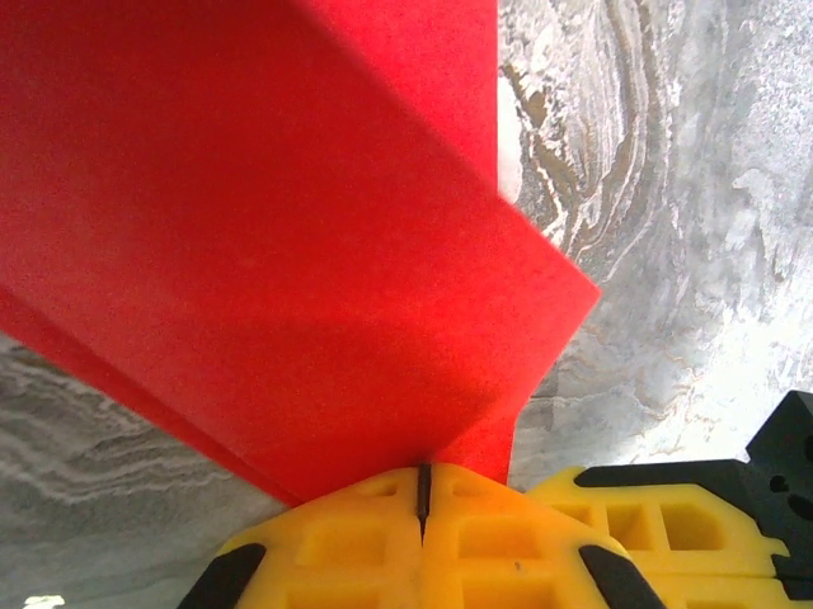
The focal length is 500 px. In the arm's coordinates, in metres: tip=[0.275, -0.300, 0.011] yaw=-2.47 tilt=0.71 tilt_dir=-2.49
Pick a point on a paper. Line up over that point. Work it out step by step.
Paper: pixel (281, 255)
Where the gripper would land: (413, 486)
Offset right in the picture ≈ -0.021 m
Offset up in the picture ≈ 0.052 m
Picture right, in the arm's axes = (cos(yaw), sin(yaw)) = (cos(-2.47), sin(-2.47)) = (-0.783, -0.622)
Picture up, in the arm's axes = (-sin(yaw), cos(yaw)) = (0.622, -0.783)
Move = offset right * picture right + offset up * picture up = -0.021 * (-0.783, -0.622) + 0.052 * (0.622, -0.783) = (0.049, -0.028) m
New position = tip + move = (0.275, -0.300) + (0.049, -0.028) = (0.324, -0.328) m
Distance to move = sqrt(0.049^2 + (-0.028)^2) = 0.056 m
Lined up already (within 0.02 m)? 0.056 >= 0.02, so no
